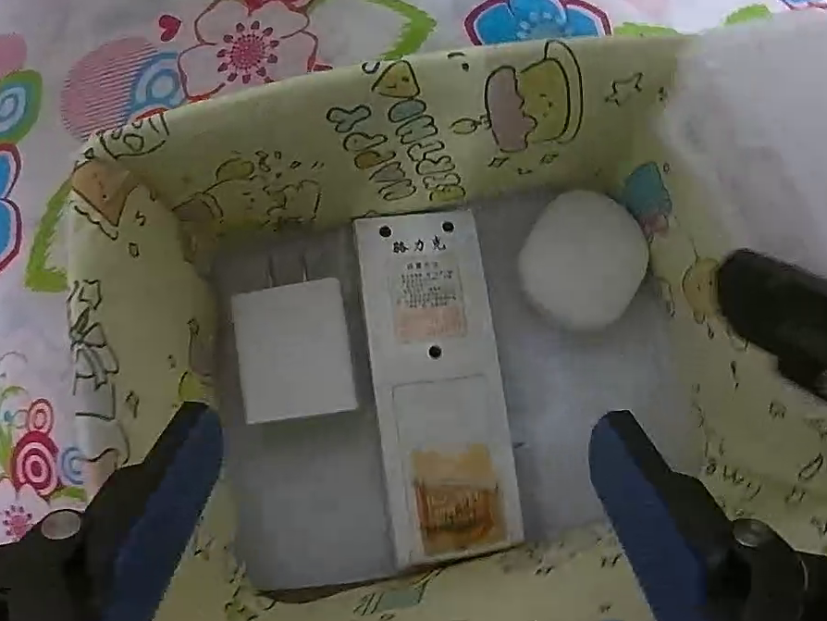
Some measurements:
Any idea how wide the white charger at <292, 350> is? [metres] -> 0.039 metres
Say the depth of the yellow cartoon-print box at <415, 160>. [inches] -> 7.0 inches
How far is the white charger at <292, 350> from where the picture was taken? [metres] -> 0.186 metres
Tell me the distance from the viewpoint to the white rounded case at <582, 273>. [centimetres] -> 19.9 centimetres
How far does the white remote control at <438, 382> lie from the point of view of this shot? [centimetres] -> 18.6 centimetres
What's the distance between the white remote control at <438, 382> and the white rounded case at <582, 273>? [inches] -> 2.6 inches
